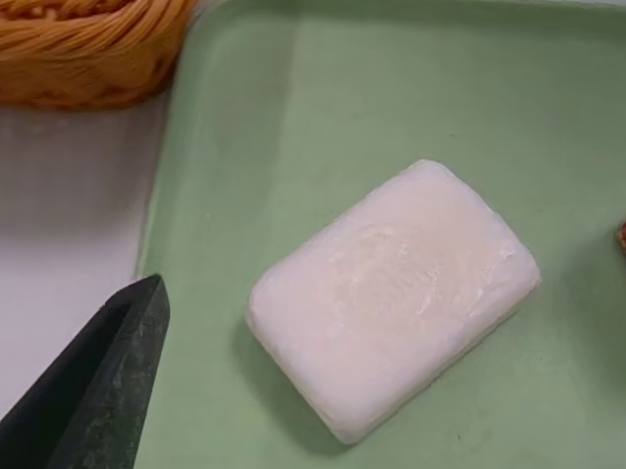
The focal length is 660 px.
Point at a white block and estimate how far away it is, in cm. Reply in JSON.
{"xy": [393, 295], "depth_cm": 20.9}
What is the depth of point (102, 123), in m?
0.26
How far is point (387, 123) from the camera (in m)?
0.26
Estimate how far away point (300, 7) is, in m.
0.27
